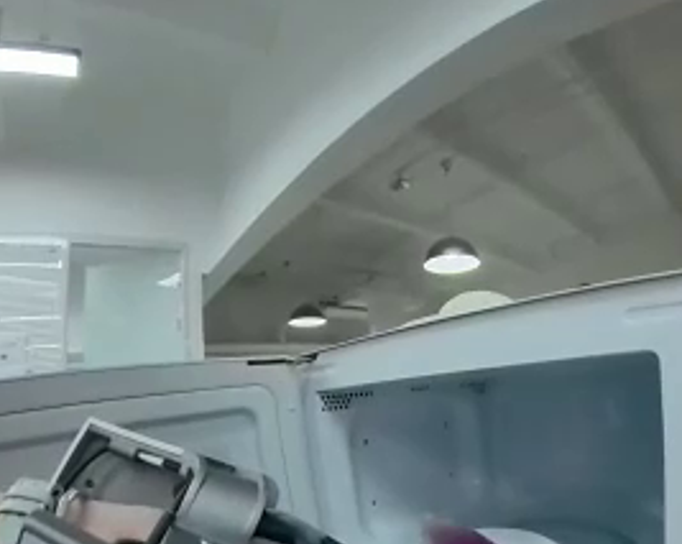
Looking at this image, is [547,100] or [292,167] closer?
[292,167]

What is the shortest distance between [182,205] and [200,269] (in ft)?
1.84

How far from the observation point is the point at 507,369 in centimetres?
19.8

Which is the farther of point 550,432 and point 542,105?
point 542,105

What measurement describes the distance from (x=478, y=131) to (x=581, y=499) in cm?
354.2

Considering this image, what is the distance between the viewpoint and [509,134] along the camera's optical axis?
3.37m

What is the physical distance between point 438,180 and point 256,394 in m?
3.84

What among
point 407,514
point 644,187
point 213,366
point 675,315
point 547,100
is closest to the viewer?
point 675,315

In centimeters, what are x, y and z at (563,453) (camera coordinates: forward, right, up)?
(36.8, 25.3, -20.6)

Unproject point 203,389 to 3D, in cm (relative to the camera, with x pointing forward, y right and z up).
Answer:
(31.4, -11.1, -8.4)

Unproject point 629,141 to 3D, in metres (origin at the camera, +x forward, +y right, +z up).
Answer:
(3.046, 2.442, 1.427)

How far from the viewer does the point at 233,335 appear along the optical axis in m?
5.69

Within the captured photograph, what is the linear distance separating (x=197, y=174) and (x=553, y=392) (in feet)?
12.35

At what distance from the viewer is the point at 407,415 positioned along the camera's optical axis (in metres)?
0.41

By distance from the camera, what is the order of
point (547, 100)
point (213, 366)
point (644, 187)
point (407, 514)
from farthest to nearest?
1. point (644, 187)
2. point (547, 100)
3. point (407, 514)
4. point (213, 366)

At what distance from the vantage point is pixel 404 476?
394 millimetres

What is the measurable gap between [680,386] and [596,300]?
5.8cm

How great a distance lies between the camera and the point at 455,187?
156.97 inches

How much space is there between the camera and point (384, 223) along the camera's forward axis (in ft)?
14.31

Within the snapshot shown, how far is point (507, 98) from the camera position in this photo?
302.1cm

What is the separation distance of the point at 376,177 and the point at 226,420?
3.76m

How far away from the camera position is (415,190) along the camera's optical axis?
4.07 metres

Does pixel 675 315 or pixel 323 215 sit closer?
pixel 675 315
